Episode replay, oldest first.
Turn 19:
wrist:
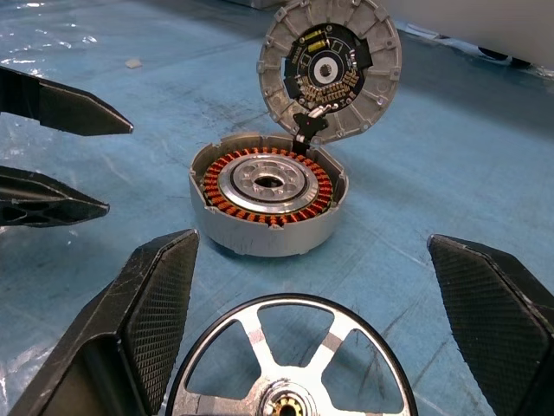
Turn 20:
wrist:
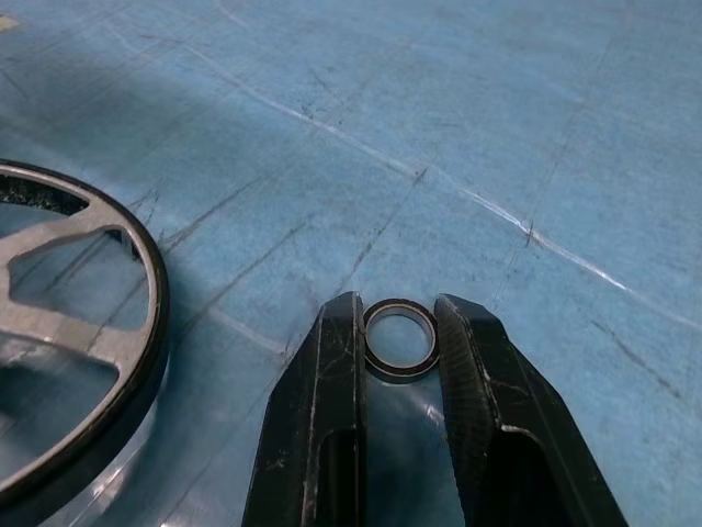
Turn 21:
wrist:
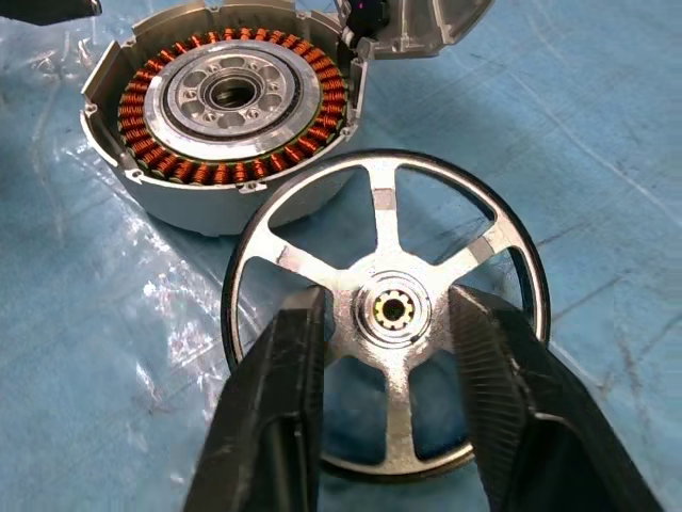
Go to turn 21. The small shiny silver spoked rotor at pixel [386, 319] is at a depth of 9.5 cm.
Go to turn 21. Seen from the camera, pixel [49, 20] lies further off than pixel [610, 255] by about 2.8 cm.
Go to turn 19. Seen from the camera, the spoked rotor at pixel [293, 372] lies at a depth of 11.8 cm.
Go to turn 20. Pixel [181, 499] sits 8.2 cm from the camera.
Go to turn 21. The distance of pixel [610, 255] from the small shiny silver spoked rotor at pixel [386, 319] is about 9.6 cm.
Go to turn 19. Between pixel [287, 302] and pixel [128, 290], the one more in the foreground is pixel [128, 290].
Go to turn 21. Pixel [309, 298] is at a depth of 8.8 cm.
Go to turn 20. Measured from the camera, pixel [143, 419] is 9.0 cm away.
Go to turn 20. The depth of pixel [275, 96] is 15.8 cm.
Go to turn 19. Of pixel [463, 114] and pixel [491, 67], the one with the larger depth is pixel [491, 67].
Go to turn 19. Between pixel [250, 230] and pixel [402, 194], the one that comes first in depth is pixel [250, 230].
